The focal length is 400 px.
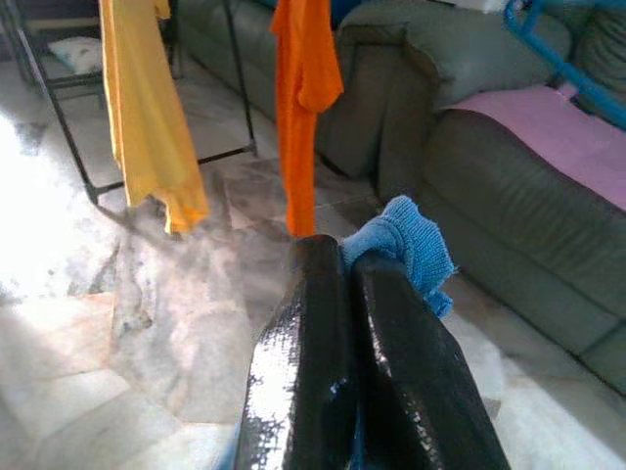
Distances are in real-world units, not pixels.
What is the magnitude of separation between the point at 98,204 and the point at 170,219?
14.84 inches

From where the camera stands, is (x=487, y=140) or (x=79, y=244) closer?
(x=487, y=140)

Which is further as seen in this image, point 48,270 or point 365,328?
point 48,270

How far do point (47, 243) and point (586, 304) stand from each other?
4.262 ft

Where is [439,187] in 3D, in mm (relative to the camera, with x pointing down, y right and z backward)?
(-118, 311, -995)

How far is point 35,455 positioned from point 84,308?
1.005 feet

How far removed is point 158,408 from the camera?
0.779 m

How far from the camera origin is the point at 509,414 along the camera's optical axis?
84.6cm

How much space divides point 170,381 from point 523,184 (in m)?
0.841

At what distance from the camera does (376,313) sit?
0.067 m

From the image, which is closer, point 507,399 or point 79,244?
point 507,399

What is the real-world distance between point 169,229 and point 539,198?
2.763ft

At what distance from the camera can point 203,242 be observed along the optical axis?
110.5 cm

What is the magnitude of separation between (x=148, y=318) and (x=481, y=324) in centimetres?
81.1

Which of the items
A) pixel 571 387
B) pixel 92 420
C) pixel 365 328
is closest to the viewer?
pixel 365 328

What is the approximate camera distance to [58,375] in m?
0.807

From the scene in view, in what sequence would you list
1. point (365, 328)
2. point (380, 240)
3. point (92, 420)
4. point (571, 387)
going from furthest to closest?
point (571, 387) → point (92, 420) → point (380, 240) → point (365, 328)

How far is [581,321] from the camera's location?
86.1cm

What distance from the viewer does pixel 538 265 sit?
0.878m

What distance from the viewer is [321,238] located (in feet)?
0.298

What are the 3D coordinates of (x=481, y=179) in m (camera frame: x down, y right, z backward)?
(-0.124, 0.373, -0.891)

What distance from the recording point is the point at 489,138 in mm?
846

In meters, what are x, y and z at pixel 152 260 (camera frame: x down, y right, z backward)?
(0.068, -0.425, -1.036)
